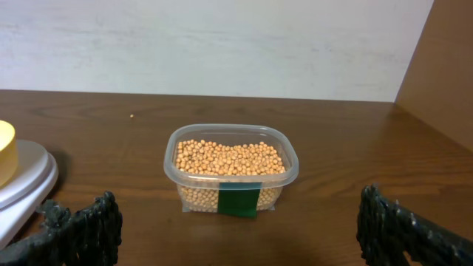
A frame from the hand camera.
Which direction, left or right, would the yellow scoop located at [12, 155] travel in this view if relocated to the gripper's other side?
right
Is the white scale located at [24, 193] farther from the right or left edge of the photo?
right
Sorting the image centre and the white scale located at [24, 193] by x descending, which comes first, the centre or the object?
the centre
